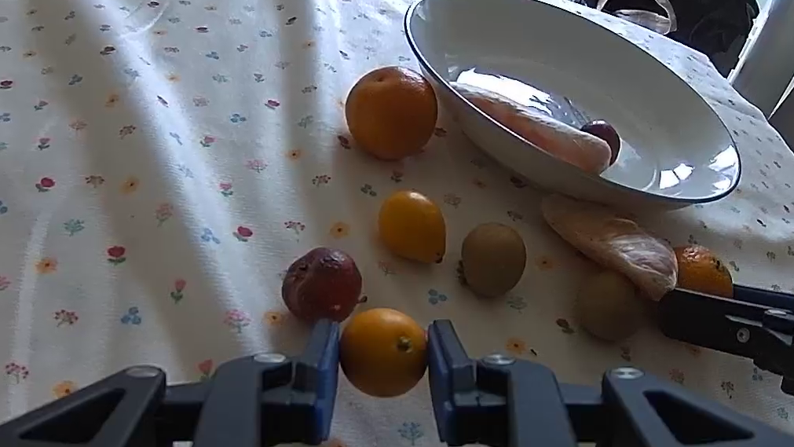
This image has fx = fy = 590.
the dark red fruit at pixel x=324, y=282 vs the kiwi at pixel x=495, y=258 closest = The dark red fruit
the kiwi at pixel x=495, y=258_width = 24 millimetres
the large orange at pixel x=390, y=108 est. width = 40 millimetres
measured depth of the flower-dotted white cloth = 208 millimetres
viewer distance to the large orange at pixel x=390, y=108 = 249 millimetres
